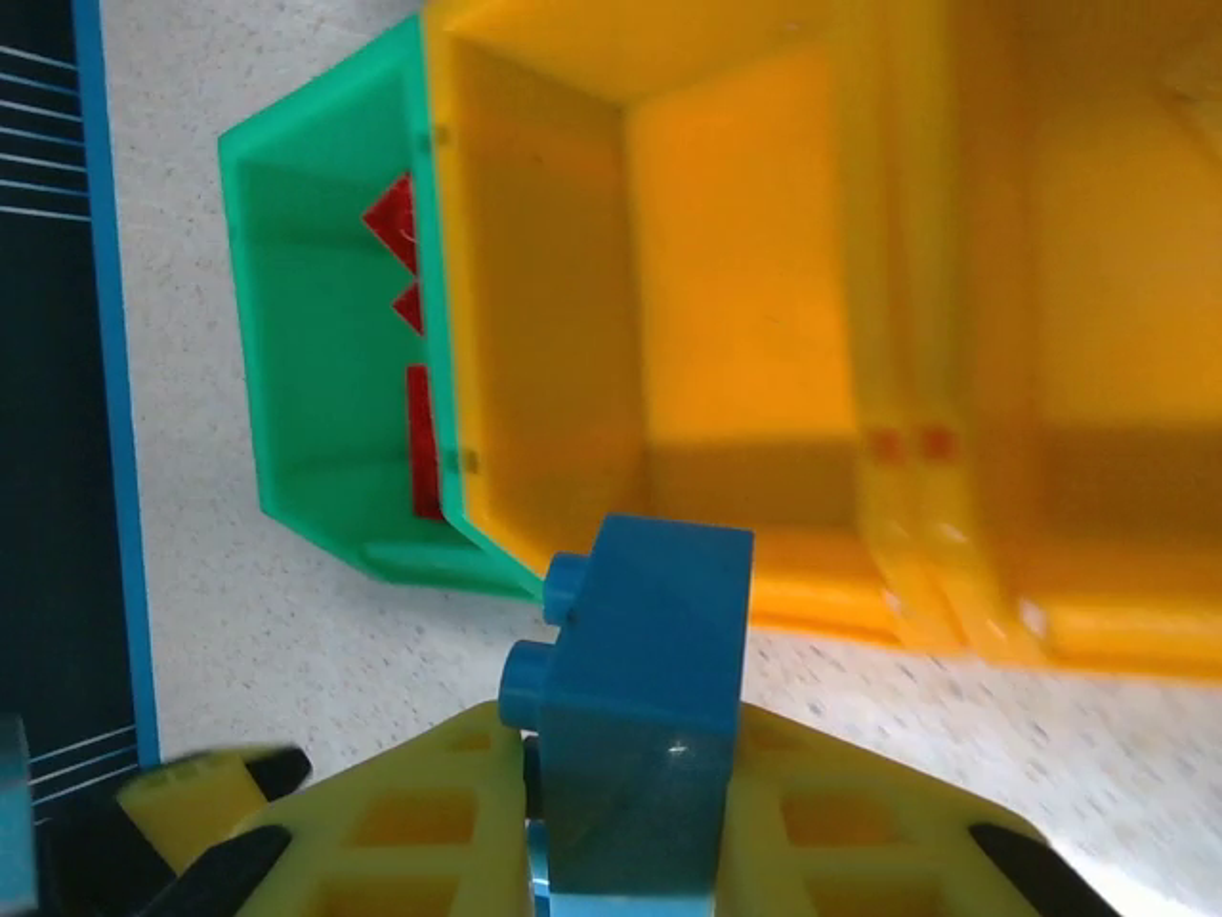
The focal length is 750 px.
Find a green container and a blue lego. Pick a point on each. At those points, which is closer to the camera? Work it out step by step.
Green container: pixel (329, 348), depth ~ 29.8 cm
Blue lego: pixel (631, 702), depth ~ 7.1 cm
Compare the depths: 7.1 < 29.8
Closer: blue lego
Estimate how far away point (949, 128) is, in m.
0.126
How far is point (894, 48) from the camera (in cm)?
12.8
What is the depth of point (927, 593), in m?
0.150
